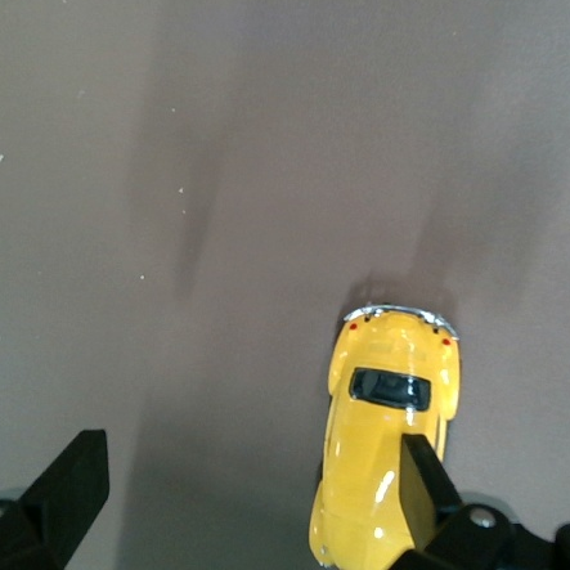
Question: Distance and direction, both horizontal and vertical, from the gripper's aim to the glossy yellow beetle car @ (391, 447)?
Answer: right: 4.4 cm, down: 0.1 cm

Question: depth of the glossy yellow beetle car @ (391, 447)
Answer: around 16.3 cm

